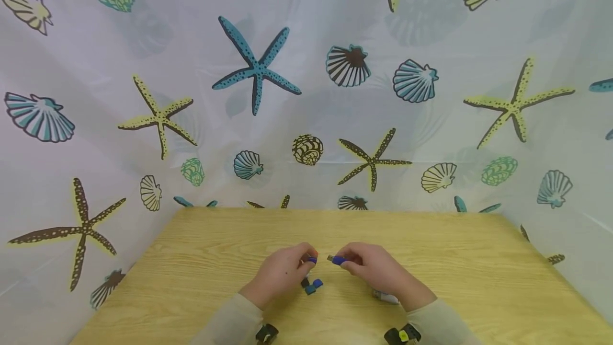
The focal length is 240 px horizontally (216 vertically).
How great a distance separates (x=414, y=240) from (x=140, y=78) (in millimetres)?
790

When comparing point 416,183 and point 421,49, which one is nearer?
point 421,49

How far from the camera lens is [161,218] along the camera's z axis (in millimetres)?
687

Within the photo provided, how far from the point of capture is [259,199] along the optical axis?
2.454 ft

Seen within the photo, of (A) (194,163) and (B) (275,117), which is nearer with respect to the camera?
(B) (275,117)

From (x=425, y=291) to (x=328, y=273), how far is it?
211 mm

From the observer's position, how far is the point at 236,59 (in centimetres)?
51.5

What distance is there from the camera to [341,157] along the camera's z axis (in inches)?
25.06

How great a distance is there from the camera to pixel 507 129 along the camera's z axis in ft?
1.872

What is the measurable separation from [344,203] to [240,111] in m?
0.415

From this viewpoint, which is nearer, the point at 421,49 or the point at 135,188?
the point at 421,49

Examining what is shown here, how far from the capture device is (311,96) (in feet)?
1.805

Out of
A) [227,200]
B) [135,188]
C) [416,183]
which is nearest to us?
[135,188]

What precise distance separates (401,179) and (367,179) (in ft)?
0.307

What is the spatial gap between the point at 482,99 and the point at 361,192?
1.235 feet

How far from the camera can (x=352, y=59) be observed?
0.499 metres

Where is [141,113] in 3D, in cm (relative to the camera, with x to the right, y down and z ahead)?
(-36.8, -14.7, 54.2)

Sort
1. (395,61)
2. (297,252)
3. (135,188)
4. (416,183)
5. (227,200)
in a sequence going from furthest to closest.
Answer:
1. (227,200)
2. (416,183)
3. (135,188)
4. (395,61)
5. (297,252)

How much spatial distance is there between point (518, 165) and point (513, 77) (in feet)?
0.855

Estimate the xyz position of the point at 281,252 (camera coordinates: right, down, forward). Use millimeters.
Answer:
(-45, 168, 451)

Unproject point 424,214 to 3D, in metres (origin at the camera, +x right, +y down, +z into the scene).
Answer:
(0.357, 0.142, 0.718)

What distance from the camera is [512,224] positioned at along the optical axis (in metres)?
0.680

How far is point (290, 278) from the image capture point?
42.5 cm
